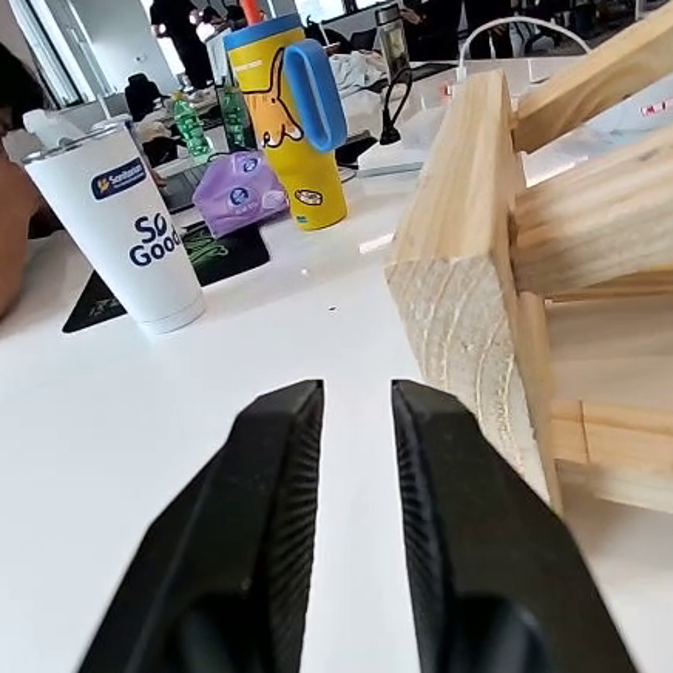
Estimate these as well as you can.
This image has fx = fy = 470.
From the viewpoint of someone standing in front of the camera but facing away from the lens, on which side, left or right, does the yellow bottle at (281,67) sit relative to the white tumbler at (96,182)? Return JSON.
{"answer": "right"}

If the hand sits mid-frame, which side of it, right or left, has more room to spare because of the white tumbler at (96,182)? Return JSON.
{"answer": "right"}

